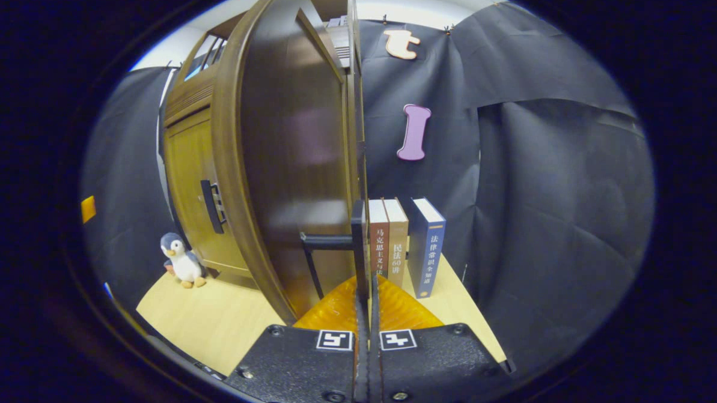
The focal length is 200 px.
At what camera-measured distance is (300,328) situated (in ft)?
0.217

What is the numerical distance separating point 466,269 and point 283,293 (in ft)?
3.888

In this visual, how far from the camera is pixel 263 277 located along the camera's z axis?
84mm

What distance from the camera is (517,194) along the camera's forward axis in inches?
20.54

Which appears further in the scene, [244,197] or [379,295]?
[379,295]

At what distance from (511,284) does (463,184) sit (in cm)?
61.1

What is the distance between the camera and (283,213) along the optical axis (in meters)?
0.110

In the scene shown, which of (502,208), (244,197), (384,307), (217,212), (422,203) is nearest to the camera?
(244,197)

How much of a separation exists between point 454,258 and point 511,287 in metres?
0.499

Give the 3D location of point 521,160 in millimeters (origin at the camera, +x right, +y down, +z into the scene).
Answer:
(561, -163, 469)

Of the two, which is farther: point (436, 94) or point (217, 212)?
point (436, 94)

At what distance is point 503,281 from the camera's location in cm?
57.1

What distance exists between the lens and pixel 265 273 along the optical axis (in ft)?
0.274

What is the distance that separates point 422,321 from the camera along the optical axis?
2.93 inches

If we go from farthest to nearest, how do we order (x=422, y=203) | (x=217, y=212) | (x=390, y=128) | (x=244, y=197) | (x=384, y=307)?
(x=390, y=128) > (x=422, y=203) > (x=217, y=212) > (x=384, y=307) > (x=244, y=197)

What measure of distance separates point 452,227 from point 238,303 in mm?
1047

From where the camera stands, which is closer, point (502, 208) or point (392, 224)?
point (392, 224)

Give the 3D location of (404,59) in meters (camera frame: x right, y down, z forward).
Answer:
(0.219, -0.805, 0.685)

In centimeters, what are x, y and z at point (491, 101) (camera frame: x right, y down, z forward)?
(53.8, -46.9, 54.3)

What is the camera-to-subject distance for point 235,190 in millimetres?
69

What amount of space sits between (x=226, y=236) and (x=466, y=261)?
1.195 metres

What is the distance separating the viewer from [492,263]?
0.686m

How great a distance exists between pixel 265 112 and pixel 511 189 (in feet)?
2.592
